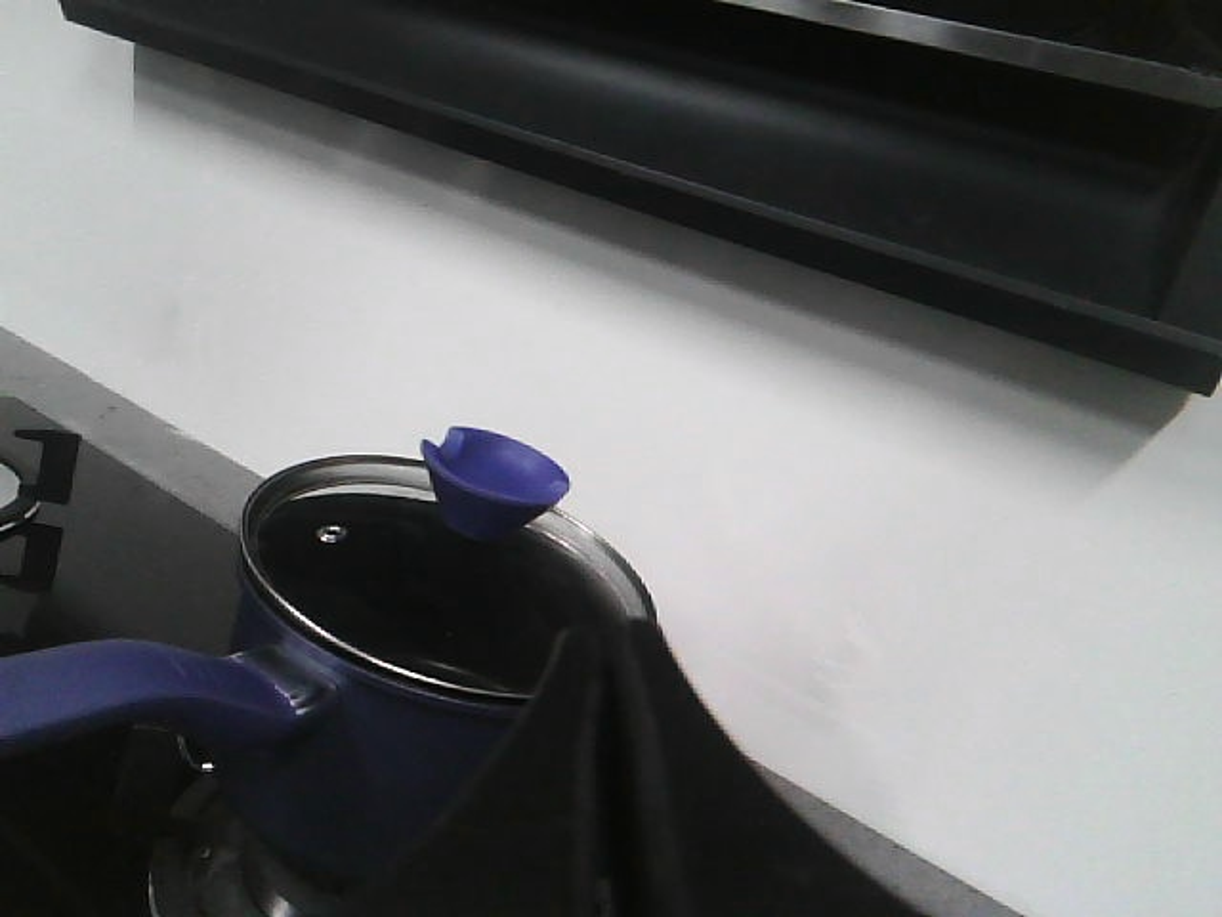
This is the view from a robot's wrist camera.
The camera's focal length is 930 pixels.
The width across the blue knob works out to 48 mm.
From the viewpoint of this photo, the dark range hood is 529 mm away.
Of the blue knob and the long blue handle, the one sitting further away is the blue knob.
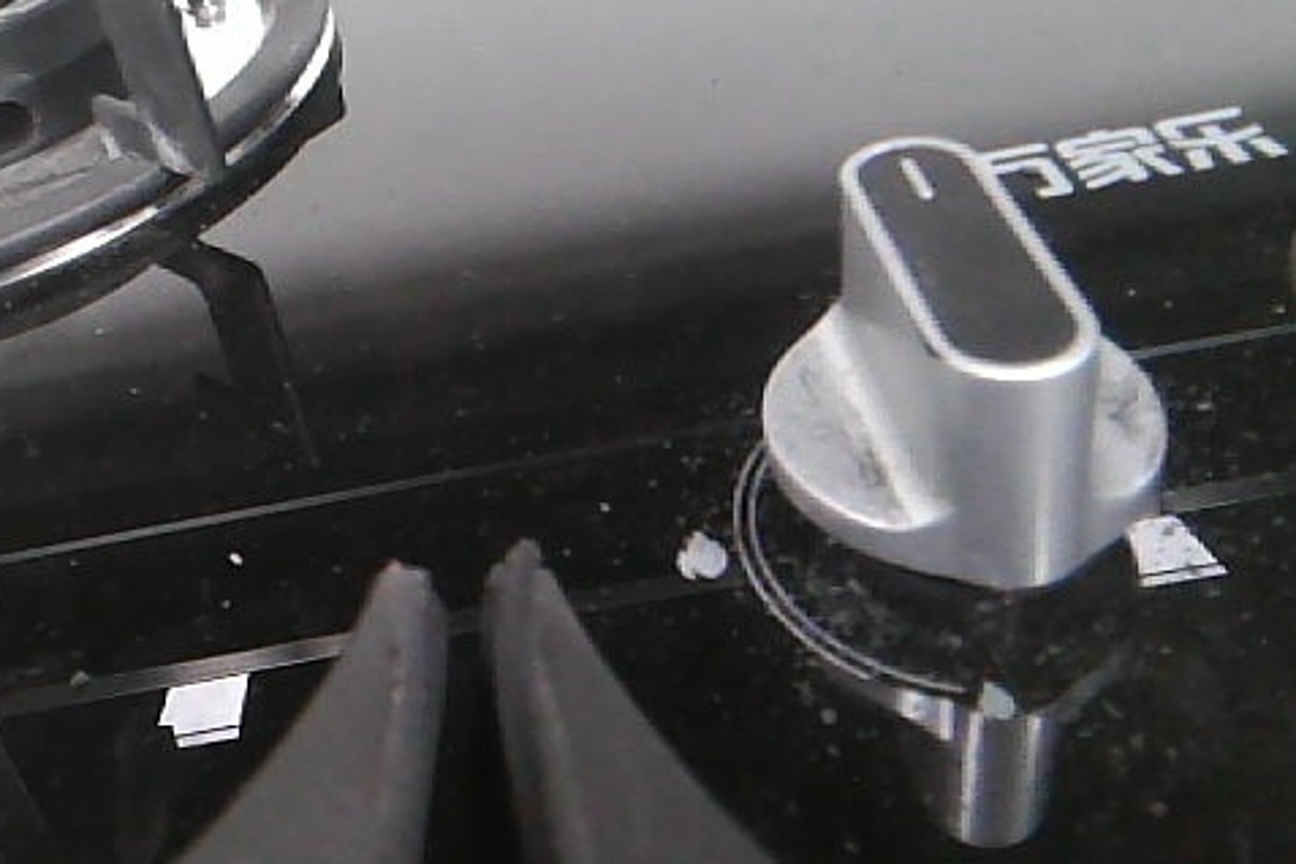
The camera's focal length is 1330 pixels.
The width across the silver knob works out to 41 mm.
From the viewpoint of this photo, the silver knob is 134 mm away.
